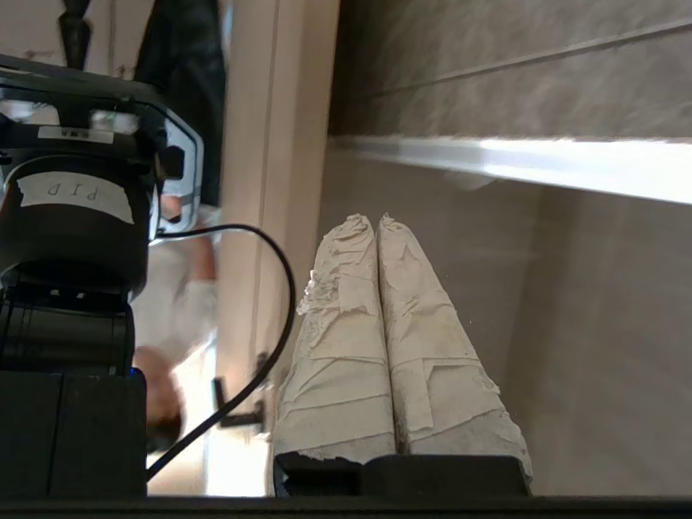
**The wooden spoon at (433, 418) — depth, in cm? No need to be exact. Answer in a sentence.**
I can't answer that: there isn't a wooden spoon in the photo.

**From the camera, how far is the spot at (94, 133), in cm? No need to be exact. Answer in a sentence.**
The distance from the camera to the spot at (94, 133) comes out to 28 centimeters.

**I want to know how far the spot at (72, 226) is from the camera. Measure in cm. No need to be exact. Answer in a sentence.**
The spot at (72, 226) appears at a camera distance of 25 centimeters.

